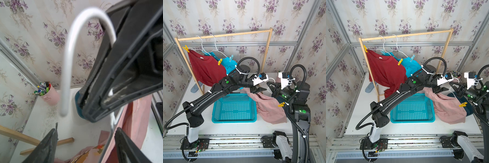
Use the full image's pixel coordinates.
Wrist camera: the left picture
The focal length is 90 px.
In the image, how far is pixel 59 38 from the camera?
480 mm

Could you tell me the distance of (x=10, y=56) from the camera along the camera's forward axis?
0.559 metres

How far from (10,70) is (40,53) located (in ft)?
0.691

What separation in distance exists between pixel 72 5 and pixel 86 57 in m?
0.242

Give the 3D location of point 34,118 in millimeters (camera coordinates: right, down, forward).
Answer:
(-295, 215, 594)

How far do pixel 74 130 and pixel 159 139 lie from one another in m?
0.366

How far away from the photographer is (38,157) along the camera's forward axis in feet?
0.205

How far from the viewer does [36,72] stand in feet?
2.225

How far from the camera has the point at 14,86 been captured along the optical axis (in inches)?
23.16

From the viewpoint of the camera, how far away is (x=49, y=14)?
405 millimetres

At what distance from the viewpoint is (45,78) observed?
71.6 cm

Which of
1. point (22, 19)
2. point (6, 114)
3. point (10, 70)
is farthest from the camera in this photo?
point (10, 70)

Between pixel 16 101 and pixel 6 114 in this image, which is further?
pixel 16 101

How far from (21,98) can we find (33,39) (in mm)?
360

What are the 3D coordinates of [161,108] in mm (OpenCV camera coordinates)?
(364, 114, 394)

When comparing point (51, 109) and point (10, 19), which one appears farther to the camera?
point (51, 109)

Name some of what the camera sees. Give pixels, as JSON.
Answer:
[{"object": "white hanger", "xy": [70, 56]}]

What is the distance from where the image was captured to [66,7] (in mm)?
378
